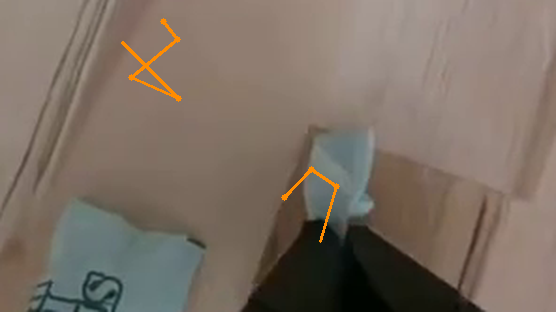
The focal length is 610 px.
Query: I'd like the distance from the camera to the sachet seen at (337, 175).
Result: 0.112 m, roughly.
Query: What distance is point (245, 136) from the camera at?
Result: It's roughly 0.115 m from the lens.
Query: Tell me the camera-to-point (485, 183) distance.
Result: Looks like 0.110 m.
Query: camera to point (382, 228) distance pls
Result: Maybe 0.112 m.
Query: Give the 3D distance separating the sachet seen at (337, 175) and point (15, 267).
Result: Approximately 0.064 m.
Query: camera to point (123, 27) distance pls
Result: I'd say 0.117 m.
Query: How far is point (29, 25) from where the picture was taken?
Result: The camera is 0.119 m from point (29, 25).
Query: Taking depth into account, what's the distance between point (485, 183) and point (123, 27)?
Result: About 0.074 m apart.
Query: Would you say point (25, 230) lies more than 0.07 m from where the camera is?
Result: Yes.
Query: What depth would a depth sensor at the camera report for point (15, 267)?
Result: The depth is 0.119 m.
